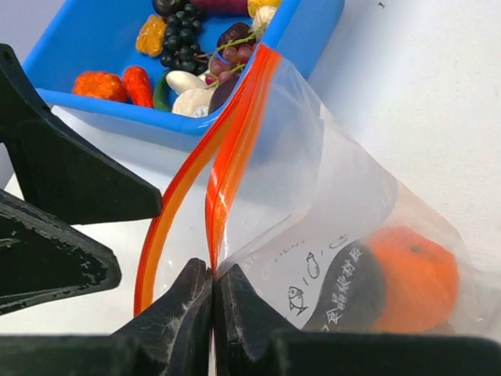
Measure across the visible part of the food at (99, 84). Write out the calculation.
True size ≈ 7.3 cm
Endpoints: (75, 80), (125, 89)
Apparent size = sqrt((125 - 75)^2 + (89 - 80)^2) = 51 px
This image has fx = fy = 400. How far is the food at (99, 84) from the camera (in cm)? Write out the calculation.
Depth = focal length * true size / apparent size = 400 * 7.3 / 51 = 57.3 cm
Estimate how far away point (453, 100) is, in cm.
38.3
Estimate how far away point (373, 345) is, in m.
0.03
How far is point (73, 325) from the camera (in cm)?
49.2
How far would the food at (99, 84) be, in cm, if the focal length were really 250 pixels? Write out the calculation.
Depth = focal length * true size / apparent size = 250 * 7.3 / 51 = 35.8 cm
